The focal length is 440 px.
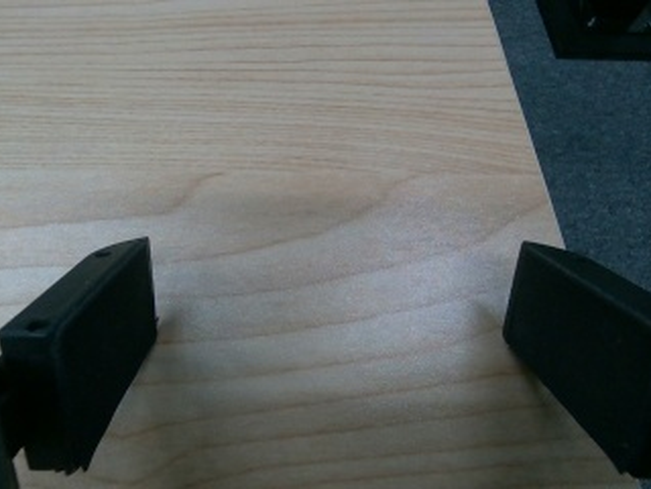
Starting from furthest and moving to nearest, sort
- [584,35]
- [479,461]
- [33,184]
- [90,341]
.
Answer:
[584,35]
[33,184]
[479,461]
[90,341]

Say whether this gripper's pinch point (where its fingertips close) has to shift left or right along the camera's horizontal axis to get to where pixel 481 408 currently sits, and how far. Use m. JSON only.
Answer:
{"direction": "right", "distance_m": 0.034}

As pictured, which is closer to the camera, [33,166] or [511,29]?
[33,166]

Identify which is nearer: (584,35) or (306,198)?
(306,198)

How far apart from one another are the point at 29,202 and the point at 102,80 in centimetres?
4.7

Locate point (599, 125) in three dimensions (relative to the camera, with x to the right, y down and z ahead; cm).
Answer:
(64.7, -28.3, 110.6)

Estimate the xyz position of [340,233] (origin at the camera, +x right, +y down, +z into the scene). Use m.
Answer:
(0.004, -0.003, 0.114)

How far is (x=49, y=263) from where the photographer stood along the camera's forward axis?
0.103 m

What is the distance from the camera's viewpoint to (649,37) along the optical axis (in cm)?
125.9

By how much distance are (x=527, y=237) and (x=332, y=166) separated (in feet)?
0.177

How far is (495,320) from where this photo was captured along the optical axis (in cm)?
10.7

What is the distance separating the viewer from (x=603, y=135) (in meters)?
1.091

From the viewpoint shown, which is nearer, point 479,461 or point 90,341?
point 90,341

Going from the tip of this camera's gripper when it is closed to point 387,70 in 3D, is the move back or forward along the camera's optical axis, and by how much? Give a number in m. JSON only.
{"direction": "forward", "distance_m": 0.030}

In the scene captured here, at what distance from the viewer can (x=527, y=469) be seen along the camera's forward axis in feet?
0.304

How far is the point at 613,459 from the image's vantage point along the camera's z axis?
0.070 metres

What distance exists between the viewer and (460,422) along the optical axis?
96 mm

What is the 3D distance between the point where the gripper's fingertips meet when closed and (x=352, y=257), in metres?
0.009

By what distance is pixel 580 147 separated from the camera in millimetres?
1070

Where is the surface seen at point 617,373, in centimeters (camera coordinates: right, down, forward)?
(4.3, 1.9, 6.9)

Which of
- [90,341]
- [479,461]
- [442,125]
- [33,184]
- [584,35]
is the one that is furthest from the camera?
[584,35]

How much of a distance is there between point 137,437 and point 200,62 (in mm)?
111

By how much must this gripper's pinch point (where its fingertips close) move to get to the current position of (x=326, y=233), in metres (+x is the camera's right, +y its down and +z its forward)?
(0.001, -0.009, 0.001)

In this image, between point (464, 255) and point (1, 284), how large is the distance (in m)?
0.114

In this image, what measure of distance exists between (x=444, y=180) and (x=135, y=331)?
0.290 ft

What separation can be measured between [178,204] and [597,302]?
0.306 ft

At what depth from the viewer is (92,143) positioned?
121 mm
